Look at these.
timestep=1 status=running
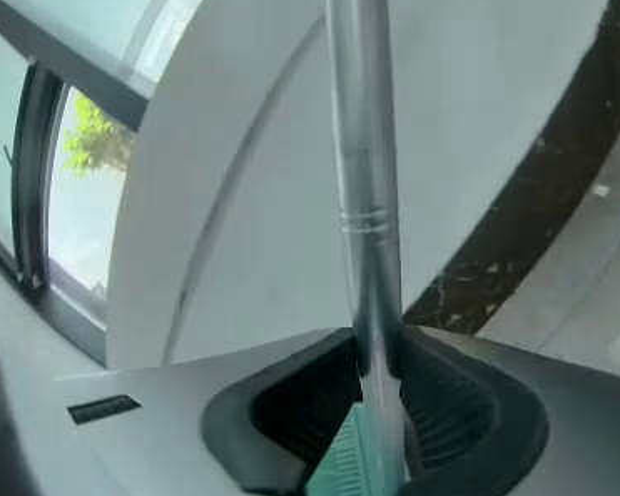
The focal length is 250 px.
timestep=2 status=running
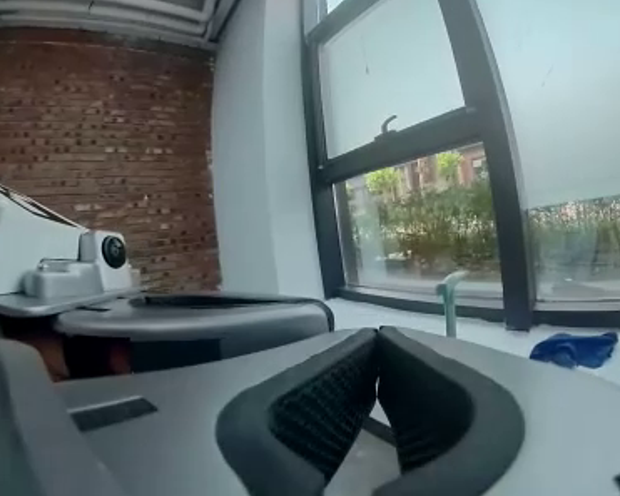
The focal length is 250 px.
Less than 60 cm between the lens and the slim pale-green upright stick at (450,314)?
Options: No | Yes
Yes
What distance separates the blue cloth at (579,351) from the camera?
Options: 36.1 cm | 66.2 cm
36.1 cm
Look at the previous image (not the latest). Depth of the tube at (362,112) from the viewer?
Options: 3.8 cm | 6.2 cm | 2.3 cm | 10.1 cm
6.2 cm
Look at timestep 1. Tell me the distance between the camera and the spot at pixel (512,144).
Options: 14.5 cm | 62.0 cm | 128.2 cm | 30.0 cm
14.5 cm
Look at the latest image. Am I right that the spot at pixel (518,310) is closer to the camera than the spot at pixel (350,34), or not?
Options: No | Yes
Yes
